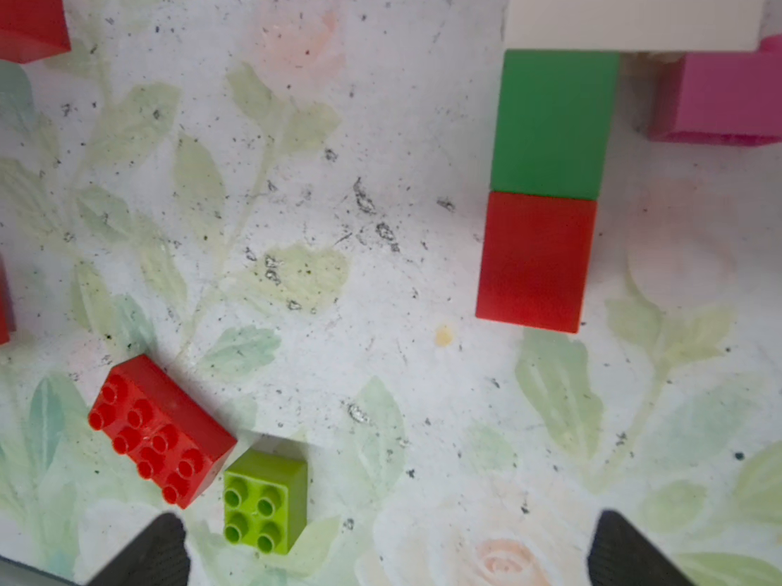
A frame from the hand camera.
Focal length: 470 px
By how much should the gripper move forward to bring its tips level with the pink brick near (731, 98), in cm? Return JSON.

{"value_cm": 6.9}

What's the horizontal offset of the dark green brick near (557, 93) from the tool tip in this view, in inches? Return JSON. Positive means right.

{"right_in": 1.9}

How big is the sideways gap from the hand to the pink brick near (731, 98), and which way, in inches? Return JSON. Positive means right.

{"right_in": 3.6}

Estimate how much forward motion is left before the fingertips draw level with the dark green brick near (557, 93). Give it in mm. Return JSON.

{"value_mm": 81}

